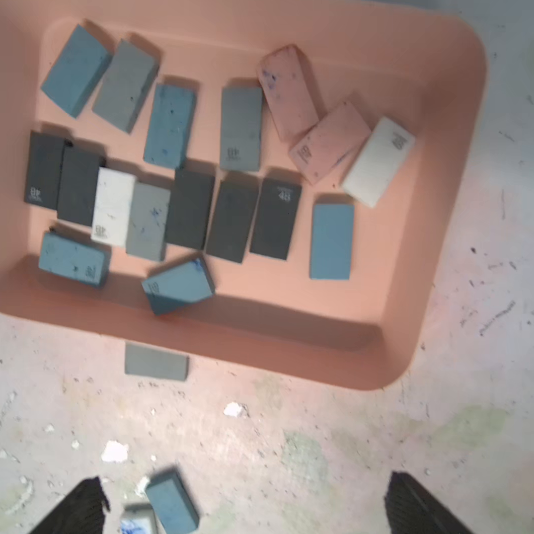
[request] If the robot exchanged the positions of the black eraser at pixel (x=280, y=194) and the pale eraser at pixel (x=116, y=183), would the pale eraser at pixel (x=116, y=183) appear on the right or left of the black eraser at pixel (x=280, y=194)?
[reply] right
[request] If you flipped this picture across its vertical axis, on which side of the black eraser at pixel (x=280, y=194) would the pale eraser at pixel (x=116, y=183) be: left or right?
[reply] right
